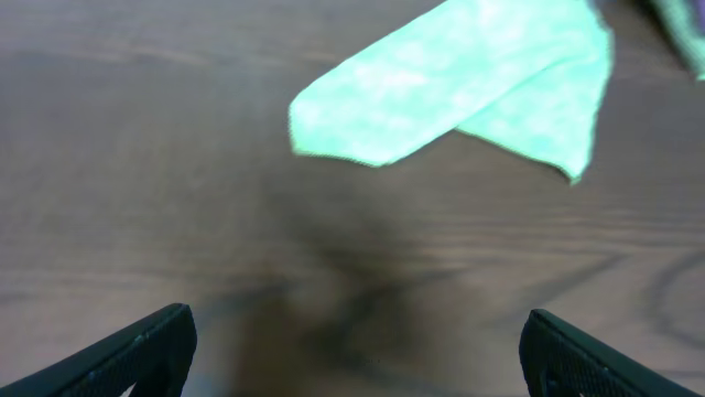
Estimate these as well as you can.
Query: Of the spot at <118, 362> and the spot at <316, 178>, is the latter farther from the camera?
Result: yes
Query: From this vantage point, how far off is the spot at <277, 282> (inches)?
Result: 8.1 inches
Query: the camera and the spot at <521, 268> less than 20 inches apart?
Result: yes
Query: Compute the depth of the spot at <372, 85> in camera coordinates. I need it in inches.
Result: 11.7 inches
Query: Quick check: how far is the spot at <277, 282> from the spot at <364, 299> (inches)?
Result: 2.0 inches
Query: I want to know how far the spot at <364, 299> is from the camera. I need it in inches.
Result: 8.2 inches
